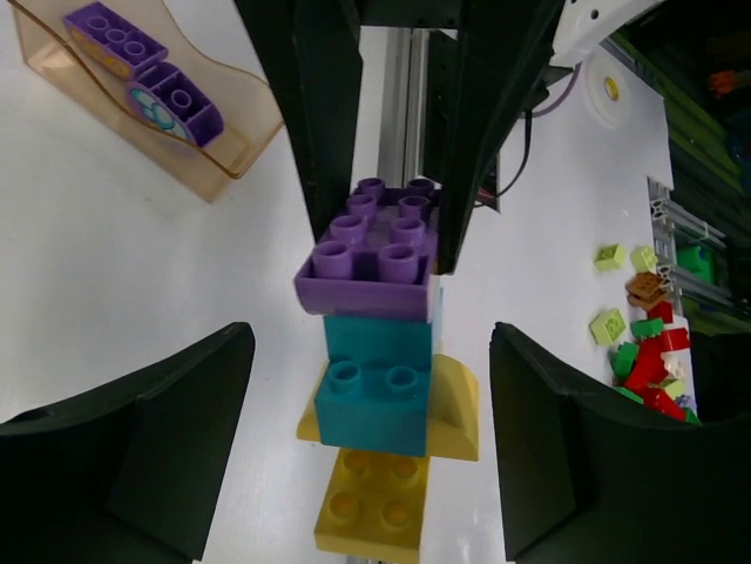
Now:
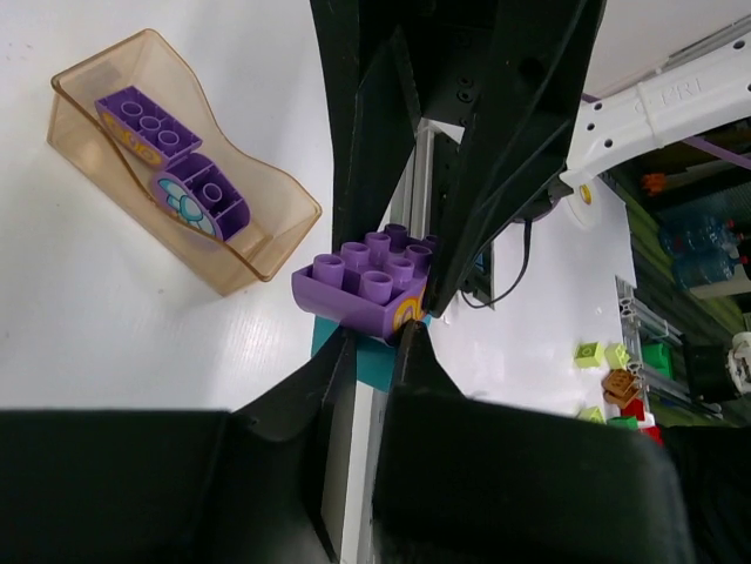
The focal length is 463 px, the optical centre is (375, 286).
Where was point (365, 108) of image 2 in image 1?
moved
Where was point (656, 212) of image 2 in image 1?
[724, 116]
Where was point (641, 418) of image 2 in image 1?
[668, 321]
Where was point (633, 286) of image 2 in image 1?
[669, 187]
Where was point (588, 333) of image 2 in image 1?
[611, 235]
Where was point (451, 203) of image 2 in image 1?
moved
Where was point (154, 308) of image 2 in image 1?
[142, 215]
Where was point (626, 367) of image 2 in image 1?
[654, 270]
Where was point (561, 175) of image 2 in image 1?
[551, 60]
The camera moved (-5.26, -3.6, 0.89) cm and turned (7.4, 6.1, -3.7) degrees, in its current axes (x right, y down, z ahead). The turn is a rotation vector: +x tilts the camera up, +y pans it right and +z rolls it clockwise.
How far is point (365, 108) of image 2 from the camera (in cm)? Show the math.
In image 1: it moved, so can't triangulate
Depth ≈ 14.5 cm
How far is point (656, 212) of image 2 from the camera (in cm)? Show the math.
In image 1: (724, 116)
Lens distortion: small
With the camera's turn undone = (724, 116) rotated by (-7.4, -6.1, 3.7) degrees = (650, 209)
Disparity in x = 650 − 656 = -6 px, too small to triangulate
Depth ≈ 422.3 cm
